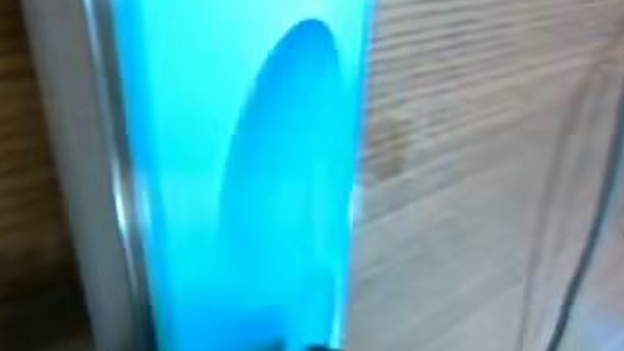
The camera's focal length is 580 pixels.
Of the surface at (617, 220) and the surface at (77, 130), the shallower in depth is the surface at (77, 130).
The distance from the camera to the surface at (518, 344) is 28cm.
Of the two, the surface at (561, 43) and the surface at (123, 137), the one nearest the camera is the surface at (123, 137).
In the real scene, the phone near (224, 117) and the surface at (617, 220) are separated by 28cm, point to point.
Between the surface at (137, 311) and the surface at (374, 36), the object deeper in the scene is the surface at (374, 36).
